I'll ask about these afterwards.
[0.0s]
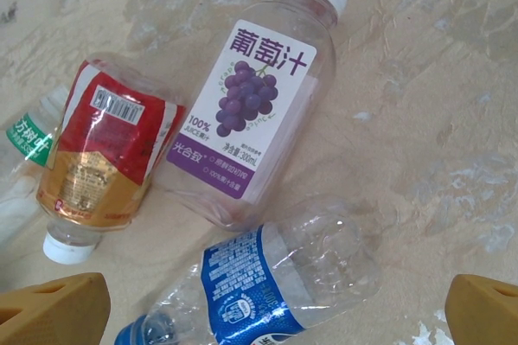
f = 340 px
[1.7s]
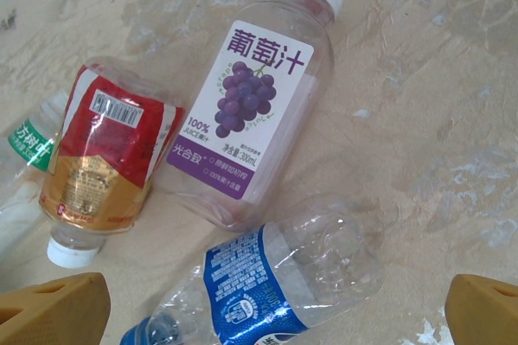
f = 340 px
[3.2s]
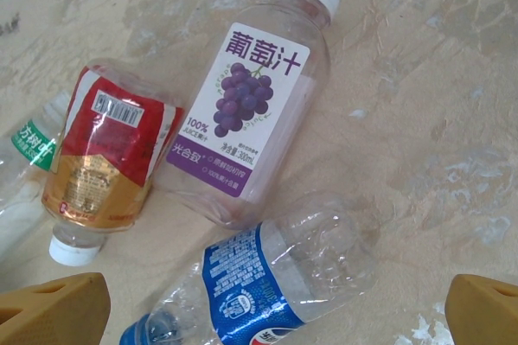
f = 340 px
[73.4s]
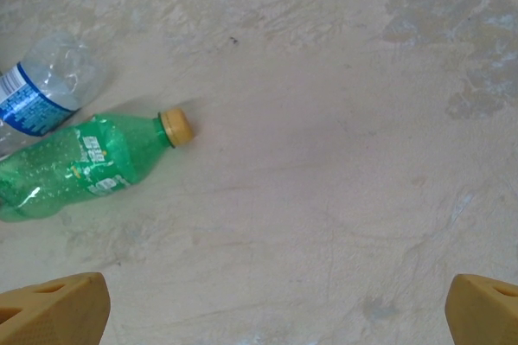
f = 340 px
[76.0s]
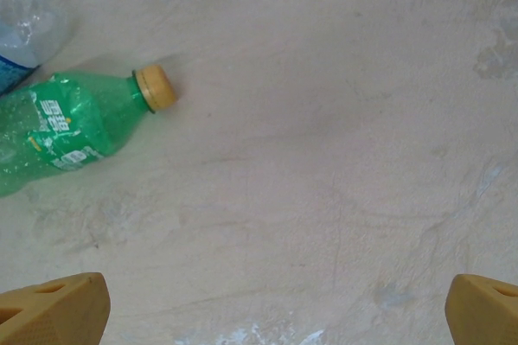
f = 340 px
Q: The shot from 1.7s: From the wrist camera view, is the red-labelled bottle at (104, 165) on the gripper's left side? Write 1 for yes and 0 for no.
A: 1
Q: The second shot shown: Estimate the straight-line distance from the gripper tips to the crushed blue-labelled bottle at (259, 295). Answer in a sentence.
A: Distance from the claw tips to the crushed blue-labelled bottle at (259, 295) is estimated at 0.076 m.
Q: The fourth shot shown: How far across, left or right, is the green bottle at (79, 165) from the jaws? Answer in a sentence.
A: The horizontal offset in the image from the tool tip to the green bottle at (79, 165) is 0.148 m left.
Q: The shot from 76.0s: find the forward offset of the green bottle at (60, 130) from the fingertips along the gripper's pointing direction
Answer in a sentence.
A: In the gripper's forward direction, the gap from the tips to the green bottle at (60, 130) measures 0.127 m.
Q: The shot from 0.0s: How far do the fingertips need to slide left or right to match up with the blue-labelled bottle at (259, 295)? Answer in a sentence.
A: Lining my fingers up with the blue-labelled bottle at (259, 295) takes a sideways move of 0.008 m left.
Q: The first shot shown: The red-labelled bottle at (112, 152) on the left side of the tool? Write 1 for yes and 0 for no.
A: 1
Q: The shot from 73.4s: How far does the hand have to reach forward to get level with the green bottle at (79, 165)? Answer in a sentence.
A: Only counting the approach direction, the green bottle at (79, 165) is forward of the fingertip plane by 0.154 m.
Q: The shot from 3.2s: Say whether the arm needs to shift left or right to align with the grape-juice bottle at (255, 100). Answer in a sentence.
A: With the gripper as reference, the grape-juice bottle at (255, 100) sits to the left.
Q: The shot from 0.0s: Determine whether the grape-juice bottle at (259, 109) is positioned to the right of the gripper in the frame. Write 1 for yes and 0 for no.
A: 0
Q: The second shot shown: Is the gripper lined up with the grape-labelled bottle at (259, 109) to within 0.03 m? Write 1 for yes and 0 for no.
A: 1
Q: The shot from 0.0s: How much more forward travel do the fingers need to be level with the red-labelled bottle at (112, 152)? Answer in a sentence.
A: Depth-wise, along the approach, the red-labelled bottle at (112, 152) lies in front of the fingers by 0.101 m.
